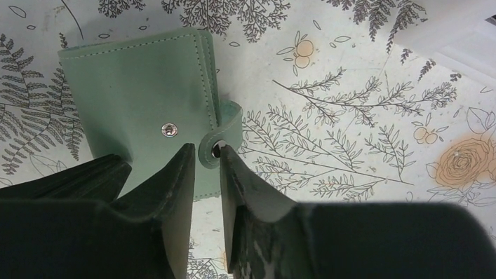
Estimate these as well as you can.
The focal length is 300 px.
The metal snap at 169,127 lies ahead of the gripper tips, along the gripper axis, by 1.8 centimeters.
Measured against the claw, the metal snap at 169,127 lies left.
